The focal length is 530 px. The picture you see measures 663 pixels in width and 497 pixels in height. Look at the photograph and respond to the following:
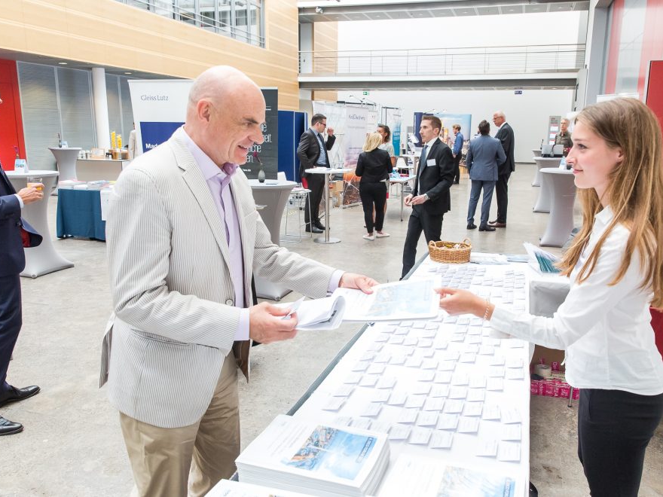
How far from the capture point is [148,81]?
20.0 feet

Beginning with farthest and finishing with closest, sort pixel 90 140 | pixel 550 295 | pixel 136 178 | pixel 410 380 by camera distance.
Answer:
pixel 90 140
pixel 550 295
pixel 410 380
pixel 136 178

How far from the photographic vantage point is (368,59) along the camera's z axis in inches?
952

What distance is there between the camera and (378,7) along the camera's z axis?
18596 mm

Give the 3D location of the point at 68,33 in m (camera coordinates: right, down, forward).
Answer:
(-5.78, -4.73, 11.96)

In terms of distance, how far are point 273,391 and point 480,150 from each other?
604cm

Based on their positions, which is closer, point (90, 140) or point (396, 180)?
point (396, 180)

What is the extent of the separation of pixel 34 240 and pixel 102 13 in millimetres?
11644

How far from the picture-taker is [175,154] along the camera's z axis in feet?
4.43

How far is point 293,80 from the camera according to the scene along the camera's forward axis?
21.2m

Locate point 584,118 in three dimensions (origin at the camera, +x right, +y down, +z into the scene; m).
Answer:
(0.68, -0.35, 1.40)

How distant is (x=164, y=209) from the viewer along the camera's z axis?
4.17 feet

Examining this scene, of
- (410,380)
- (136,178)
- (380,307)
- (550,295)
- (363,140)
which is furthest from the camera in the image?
(363,140)

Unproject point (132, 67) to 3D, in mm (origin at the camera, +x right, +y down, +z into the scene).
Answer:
(-5051, -4623, 13787)

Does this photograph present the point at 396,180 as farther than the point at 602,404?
Yes

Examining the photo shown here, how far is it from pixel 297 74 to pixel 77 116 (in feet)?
31.9

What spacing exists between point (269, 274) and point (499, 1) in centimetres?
1817

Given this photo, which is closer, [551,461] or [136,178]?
[136,178]

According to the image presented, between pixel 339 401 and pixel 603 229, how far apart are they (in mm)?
891

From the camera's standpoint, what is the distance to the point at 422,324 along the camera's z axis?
2350 millimetres

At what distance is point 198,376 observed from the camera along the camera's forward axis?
1.39 m

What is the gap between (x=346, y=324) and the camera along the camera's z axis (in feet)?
14.9

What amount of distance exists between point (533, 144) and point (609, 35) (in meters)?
12.0
